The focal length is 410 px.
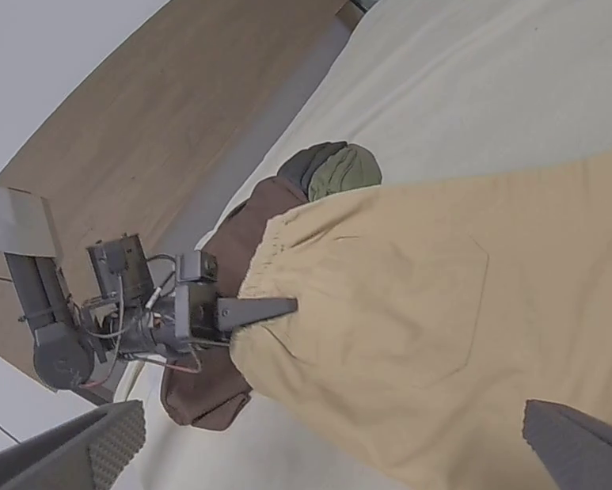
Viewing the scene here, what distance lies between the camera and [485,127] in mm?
411

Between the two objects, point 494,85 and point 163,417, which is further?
point 163,417

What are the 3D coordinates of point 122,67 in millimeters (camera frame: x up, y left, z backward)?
(445, 479, -949)

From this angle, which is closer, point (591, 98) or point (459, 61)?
point (591, 98)

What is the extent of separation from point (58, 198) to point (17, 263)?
613 mm

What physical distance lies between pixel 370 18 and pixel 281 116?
0.439 m

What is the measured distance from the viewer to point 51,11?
0.901 metres

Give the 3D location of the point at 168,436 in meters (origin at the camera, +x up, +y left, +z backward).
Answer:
(-0.277, 0.198, -0.555)

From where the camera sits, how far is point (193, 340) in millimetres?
345

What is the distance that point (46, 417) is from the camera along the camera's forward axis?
0.863m

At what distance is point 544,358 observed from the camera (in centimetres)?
21.3

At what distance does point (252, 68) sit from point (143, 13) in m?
0.358

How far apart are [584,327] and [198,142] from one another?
0.988m

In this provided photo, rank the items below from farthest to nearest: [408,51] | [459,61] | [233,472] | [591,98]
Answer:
[408,51] > [459,61] > [233,472] > [591,98]

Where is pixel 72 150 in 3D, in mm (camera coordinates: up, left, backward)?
(215, 560, -890)

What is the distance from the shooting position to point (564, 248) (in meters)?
0.239

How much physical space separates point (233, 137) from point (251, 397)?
78.5 centimetres

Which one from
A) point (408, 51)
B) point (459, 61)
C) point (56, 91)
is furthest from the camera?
point (56, 91)

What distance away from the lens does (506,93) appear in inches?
16.29

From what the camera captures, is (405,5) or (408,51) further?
(405,5)

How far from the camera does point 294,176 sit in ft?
2.086

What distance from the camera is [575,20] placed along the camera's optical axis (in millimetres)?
379

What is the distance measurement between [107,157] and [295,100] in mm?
575
